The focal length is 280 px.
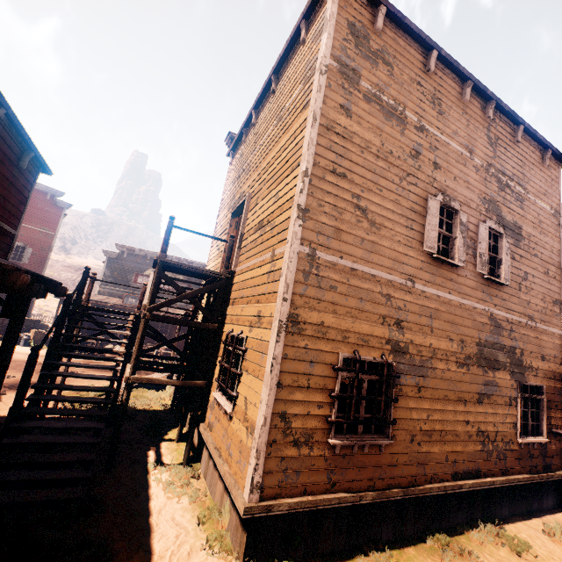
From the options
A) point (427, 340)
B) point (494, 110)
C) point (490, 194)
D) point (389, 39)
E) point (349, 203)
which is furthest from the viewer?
point (494, 110)

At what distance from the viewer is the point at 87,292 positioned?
31.5 ft

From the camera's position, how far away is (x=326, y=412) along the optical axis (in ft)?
15.9

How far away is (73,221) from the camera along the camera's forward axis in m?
74.5

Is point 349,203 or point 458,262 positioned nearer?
point 349,203

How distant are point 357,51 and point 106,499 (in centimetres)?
1029

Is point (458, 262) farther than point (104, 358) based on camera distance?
No

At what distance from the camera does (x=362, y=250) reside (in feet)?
18.4

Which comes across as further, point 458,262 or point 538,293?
point 538,293

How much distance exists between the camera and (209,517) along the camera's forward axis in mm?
5008

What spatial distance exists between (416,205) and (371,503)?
6.18 meters

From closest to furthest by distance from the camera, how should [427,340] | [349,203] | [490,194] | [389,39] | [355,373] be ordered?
[355,373], [349,203], [427,340], [389,39], [490,194]

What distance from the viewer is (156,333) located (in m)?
10.6

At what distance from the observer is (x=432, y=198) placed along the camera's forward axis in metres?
6.64

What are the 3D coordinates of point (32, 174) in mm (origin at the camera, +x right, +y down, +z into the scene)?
(-7032, -3014, 7938)

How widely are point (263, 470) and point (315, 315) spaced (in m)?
2.52

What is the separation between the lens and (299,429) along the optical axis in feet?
15.1

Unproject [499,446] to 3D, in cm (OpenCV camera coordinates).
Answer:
(537, 407, 691)

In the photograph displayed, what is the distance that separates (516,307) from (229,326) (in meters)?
7.98

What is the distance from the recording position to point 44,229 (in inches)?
985

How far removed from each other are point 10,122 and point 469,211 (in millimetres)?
11169

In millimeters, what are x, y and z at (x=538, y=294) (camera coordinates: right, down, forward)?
(7818, 413, 8523)

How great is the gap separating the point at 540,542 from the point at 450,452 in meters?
2.76
